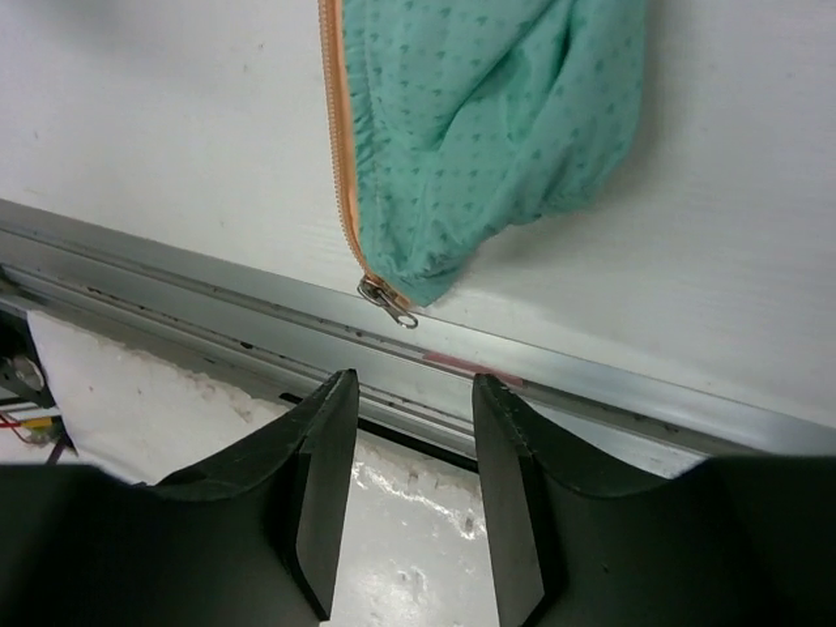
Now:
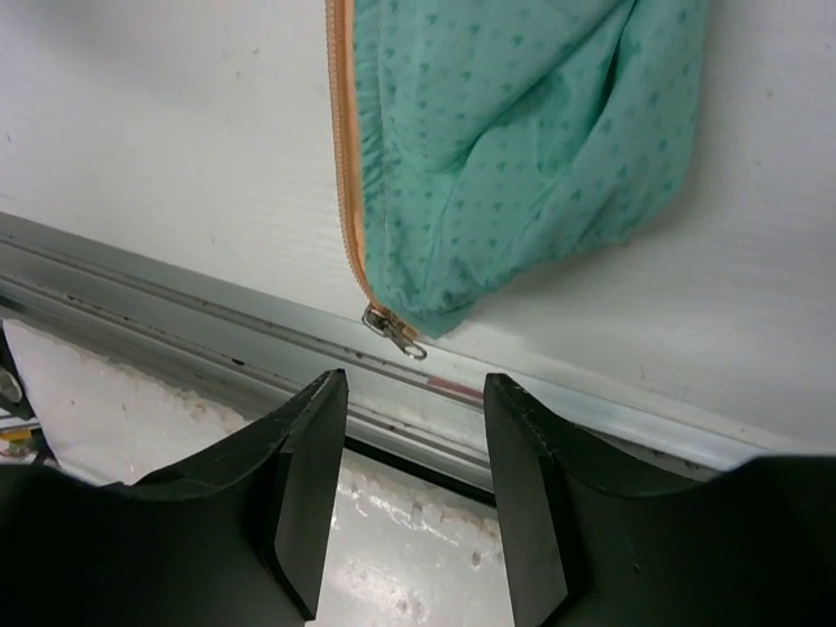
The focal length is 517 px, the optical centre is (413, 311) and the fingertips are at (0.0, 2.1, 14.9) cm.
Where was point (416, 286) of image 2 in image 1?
[405, 253]
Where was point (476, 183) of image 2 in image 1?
[454, 153]
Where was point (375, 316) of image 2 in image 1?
[370, 286]
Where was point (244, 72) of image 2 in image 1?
[249, 65]
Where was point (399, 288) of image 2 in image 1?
[389, 255]
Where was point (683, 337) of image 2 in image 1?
[651, 295]
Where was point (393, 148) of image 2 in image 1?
[383, 127]
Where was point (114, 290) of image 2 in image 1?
[130, 280]
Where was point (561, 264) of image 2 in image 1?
[535, 230]
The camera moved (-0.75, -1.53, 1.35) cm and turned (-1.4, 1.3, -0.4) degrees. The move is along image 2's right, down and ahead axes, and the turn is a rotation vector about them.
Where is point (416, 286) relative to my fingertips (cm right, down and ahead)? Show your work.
Match in image 1: (405, 253)
Lens distortion: small
With the camera's turn undone = (405, 253) rotated by (1.4, -1.3, 0.4) degrees = (394, 240)
Parallax in y = 240 − 286 = -46 px
Pixels from centre = 240 − 311 = -71 px
Depth = (focal length × move down − pixels from centre × move ahead) / parallax = (517 × (-1.53) − (-71) × 1.35) / (-46) = (-791.01 − (-95.85)) / (-46) = -695.16 / (-46) = 15.1 cm
Right of the camera = (x − centre x) × depth / focal length = (416 − 413) × 15.1 / 517 = 0.1 cm
Down from the camera = (y − centre y) × depth / focal length = (286 − 311) × 15.1 / 517 = -0.7 cm
Offset = (right, down, depth) − fingertips = (0.1, -0.7, 15.1) − (0.0, 2.1, 14.9) = (0.1, -2.8, 0.2) cm
Between the fingers? no
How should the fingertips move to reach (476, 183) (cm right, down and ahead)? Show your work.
Match in image 1: (454, 153)
Lens distortion: small
With the camera's turn undone = (454, 153) rotated by (1.4, -1.3, 0.4) degrees = (444, 140)
Parallax in y = 140 − 183 = -43 px
Pixels from centre = 140 − 311 = -171 px
Depth = (focal length × move down − pixels from centre × move ahead) / parallax = (517 × (-1.53) − (-171) × 1.35) / (-43) = (-791.01 − (-230.85)) / (-43) = -560.16 / (-43) = 13.0 cm
Right of the camera = (x − centre x) × depth / focal length = (476 − 413) × 13.0 / 517 = 1.6 cm
Down from the camera = (y − centre y) × depth / focal length = (183 − 311) × 13.0 / 517 = -3.2 cm
Offset = (right, down, depth) − fingertips = (1.6, -3.2, 13.0) − (0.0, 2.1, 14.9) = (1.6, -5.3, -1.9) cm
Between the fingers? no
